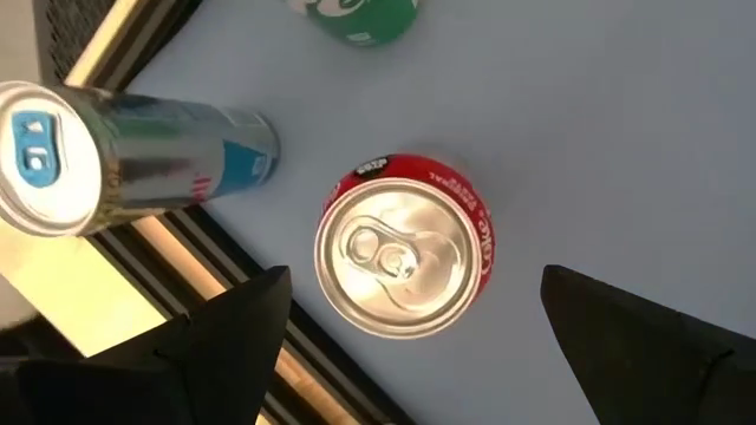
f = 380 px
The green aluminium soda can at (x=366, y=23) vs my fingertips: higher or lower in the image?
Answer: In the image, the green aluminium soda can at (x=366, y=23) appears higher than the fingertips.
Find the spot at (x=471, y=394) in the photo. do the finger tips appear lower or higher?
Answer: In the photo, the finger tips appear higher than the spot at (x=471, y=394).
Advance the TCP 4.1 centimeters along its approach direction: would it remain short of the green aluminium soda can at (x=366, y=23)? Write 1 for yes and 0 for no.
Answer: 1
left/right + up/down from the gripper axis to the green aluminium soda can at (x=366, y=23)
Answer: It's 0.017 meters left and 0.078 meters up.
